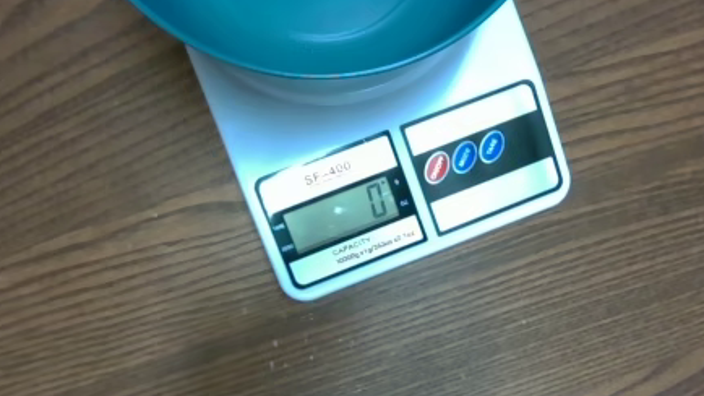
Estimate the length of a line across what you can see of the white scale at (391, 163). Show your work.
Physical size: about 15.1 cm
Edge pixels: (239, 179), (536, 65)
Apparent size = sqrt((536 - 239)^2 + (179 - 65)^2) = 318 px
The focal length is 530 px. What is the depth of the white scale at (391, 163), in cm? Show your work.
Distance = focal length * physical size / apparent size = 530 * 15.1 / 318 = 25.2 cm
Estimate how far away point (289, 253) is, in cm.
24.9
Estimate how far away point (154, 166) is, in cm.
26.1
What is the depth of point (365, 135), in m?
0.246
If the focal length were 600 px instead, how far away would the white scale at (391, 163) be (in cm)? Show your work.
Distance = focal length * physical size / apparent size = 600 * 15.1 / 318 = 28.5 cm
